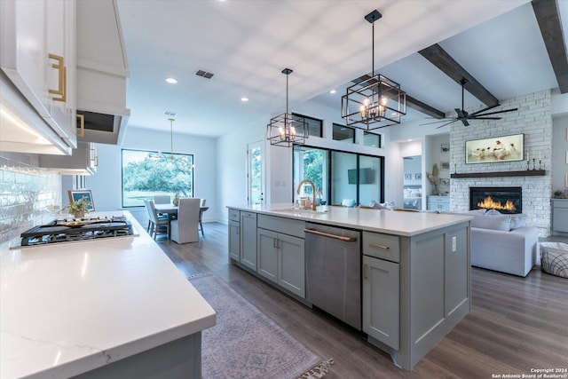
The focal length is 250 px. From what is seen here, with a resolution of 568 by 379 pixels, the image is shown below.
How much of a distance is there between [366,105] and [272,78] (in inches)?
78.2

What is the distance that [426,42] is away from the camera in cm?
279

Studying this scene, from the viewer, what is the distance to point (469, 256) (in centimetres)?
224

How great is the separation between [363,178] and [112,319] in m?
7.72

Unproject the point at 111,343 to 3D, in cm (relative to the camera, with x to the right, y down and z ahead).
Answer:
(-35, 31, 50)

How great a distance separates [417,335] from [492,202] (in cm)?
645

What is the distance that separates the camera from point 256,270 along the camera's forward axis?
10.1ft

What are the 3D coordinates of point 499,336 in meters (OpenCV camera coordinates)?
(1.69, 1.16, 1.93)

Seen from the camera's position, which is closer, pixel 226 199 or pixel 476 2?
pixel 476 2

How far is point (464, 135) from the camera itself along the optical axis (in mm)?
6707

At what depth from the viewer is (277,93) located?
445 centimetres

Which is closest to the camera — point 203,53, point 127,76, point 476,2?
point 127,76

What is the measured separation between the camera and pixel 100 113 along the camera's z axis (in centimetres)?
125

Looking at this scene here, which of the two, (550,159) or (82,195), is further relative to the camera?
(550,159)

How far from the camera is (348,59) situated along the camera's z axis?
10.6ft

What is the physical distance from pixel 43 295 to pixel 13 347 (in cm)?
30

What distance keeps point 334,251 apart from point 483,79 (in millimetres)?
5390

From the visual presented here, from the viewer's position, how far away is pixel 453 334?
1978 millimetres

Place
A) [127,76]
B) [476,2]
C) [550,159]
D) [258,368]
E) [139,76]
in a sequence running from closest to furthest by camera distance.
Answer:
[127,76] → [258,368] → [476,2] → [139,76] → [550,159]

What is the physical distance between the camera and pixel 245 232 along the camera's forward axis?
3342 millimetres

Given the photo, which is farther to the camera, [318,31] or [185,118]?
[185,118]

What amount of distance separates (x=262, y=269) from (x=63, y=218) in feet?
6.54

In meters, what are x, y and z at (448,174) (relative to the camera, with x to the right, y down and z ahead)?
(5.29, -0.48, 7.89)
